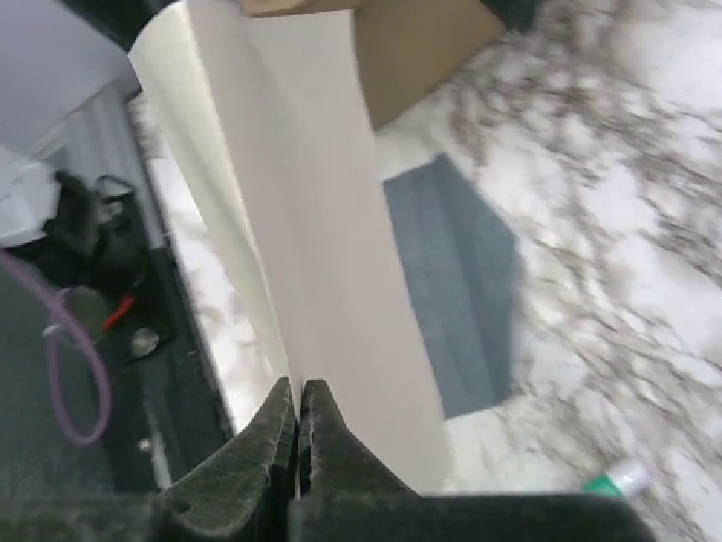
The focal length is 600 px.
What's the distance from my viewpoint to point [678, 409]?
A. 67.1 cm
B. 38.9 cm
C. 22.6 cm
B
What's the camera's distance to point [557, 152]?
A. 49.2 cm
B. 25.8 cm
A
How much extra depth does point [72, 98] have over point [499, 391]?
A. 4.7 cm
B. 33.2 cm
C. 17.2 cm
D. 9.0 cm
B
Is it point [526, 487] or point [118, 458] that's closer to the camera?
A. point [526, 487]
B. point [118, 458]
A
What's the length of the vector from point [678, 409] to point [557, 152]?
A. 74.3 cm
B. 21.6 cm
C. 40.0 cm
B
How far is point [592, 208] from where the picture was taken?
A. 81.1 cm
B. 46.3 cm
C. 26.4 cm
B
